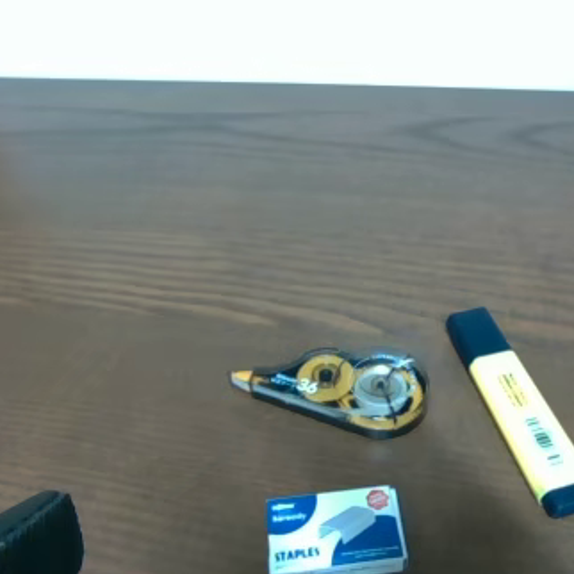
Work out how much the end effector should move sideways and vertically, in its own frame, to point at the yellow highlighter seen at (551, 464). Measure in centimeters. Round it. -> right: 9 centimeters and down: 9 centimeters
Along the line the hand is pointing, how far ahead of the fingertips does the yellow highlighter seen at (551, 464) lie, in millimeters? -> approx. 121 millimeters
